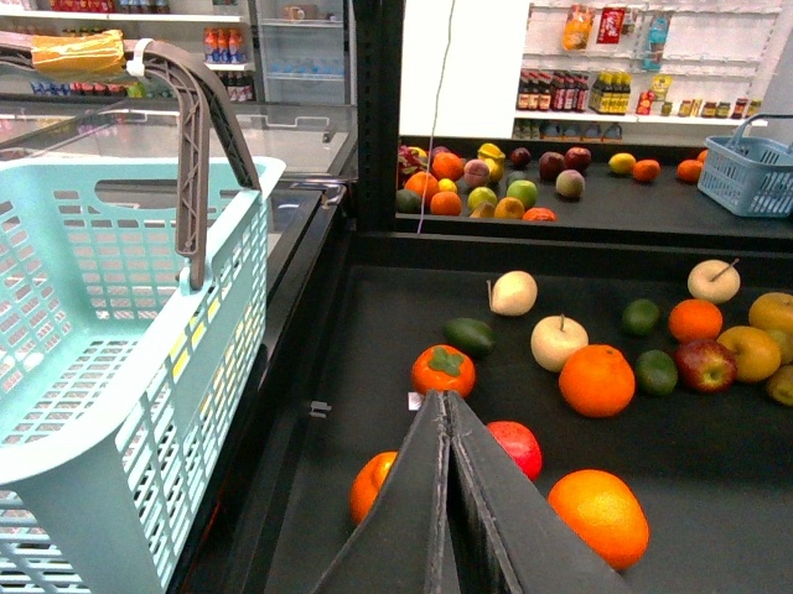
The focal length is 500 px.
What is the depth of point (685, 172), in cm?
154.2
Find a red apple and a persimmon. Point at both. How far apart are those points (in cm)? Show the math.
Red apple: at (518, 446), depth ≈ 54.5 cm
Persimmon: at (445, 368), depth ≈ 66.1 cm
Difference across the image ≈ 9.9 cm
Depth difference = 66.1 − 54.5 = 11.6 cm
Straight-line distance = √(difference across the image² + depth difference²) = √(9.9² + 11.6²) = 15.3 cm
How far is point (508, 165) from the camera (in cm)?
161.7
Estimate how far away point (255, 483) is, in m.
0.464
